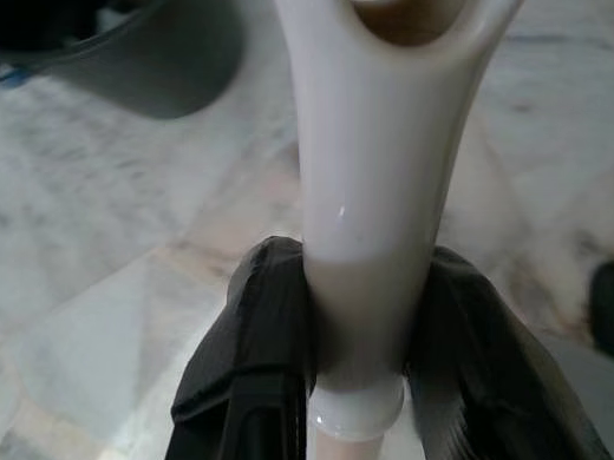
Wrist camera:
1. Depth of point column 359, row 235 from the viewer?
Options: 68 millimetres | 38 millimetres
68 millimetres
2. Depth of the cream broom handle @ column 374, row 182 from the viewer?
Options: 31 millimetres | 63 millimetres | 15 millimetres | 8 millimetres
63 millimetres
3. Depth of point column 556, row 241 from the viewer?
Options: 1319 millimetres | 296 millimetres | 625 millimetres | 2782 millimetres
625 millimetres
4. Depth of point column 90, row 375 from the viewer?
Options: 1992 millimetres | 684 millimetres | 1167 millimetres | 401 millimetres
684 millimetres
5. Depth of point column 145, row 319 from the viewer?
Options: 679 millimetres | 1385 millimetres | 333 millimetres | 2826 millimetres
679 millimetres
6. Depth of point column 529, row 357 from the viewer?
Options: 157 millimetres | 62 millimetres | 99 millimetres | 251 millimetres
62 millimetres
